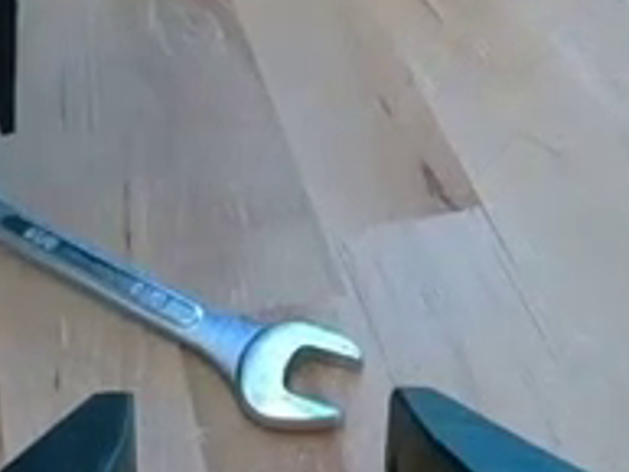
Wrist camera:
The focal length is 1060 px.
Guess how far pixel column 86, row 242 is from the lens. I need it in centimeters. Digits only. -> 27.7
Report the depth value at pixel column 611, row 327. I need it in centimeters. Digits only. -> 26.2
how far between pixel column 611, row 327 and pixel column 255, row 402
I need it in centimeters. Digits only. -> 8.7
